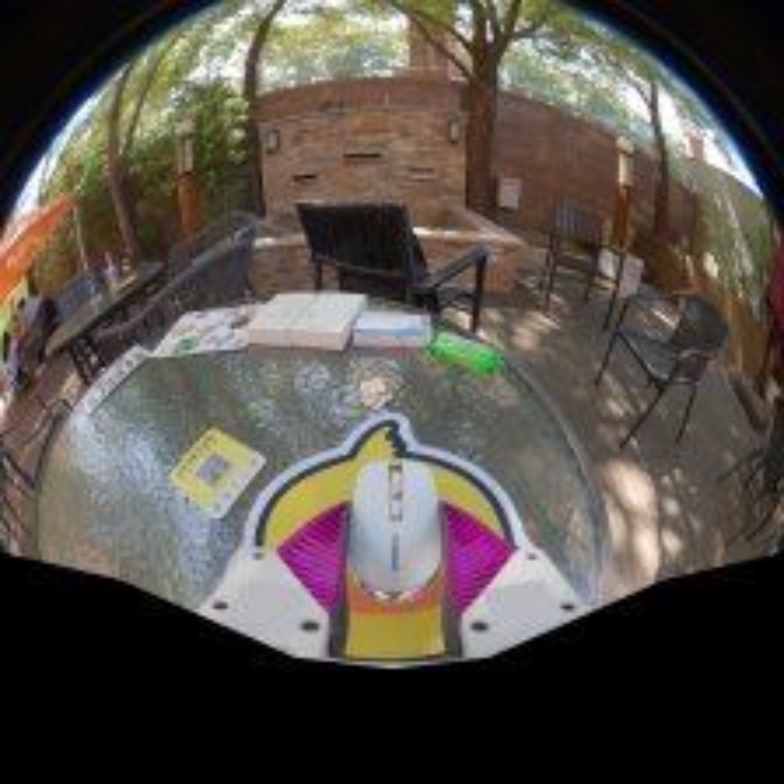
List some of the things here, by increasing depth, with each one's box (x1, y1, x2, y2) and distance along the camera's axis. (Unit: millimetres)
yellow QR code card: [168, 430, 266, 518], 265 mm
green plastic bottle: [430, 332, 500, 374], 377 mm
white box: [287, 294, 368, 350], 413 mm
white box: [245, 294, 318, 346], 415 mm
white box: [354, 312, 430, 346], 419 mm
sticker sheet: [150, 304, 259, 357], 459 mm
wicker patio chair: [94, 238, 252, 368], 712 mm
black wooden armchair: [298, 203, 490, 332], 841 mm
white box: [598, 248, 644, 298], 2313 mm
wicker patio chair: [539, 203, 626, 332], 3066 mm
white box: [497, 178, 522, 210], 3301 mm

